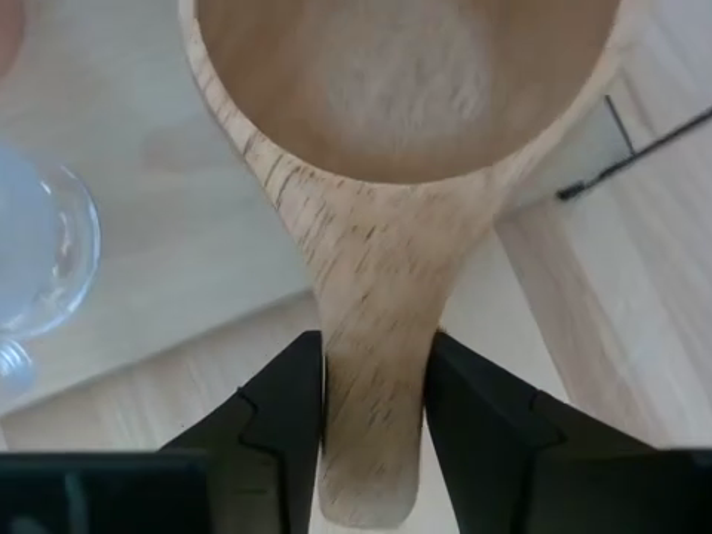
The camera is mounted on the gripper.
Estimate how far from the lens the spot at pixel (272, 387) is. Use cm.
About 7.5 centimetres.
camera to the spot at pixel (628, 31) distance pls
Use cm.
About 9.3 centimetres.
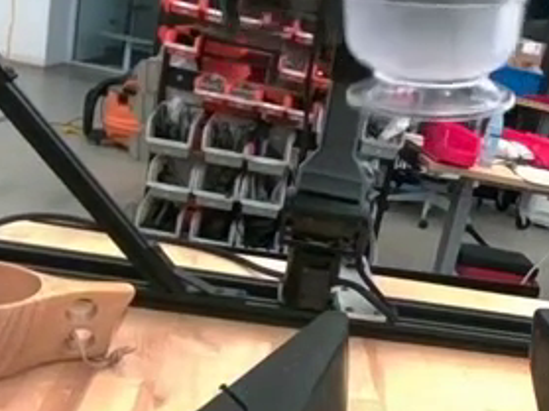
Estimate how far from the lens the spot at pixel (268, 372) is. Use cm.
About 7.9 centimetres.
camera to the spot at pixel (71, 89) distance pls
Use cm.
About 487.7 centimetres.
